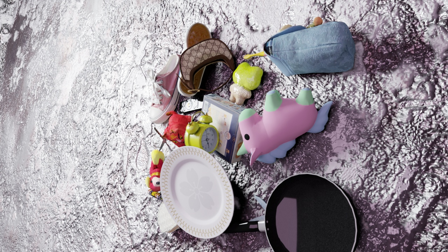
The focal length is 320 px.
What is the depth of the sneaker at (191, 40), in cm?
99.4
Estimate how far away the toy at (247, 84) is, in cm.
86.5
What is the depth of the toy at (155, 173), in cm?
99.1
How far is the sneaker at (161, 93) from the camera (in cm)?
103.7
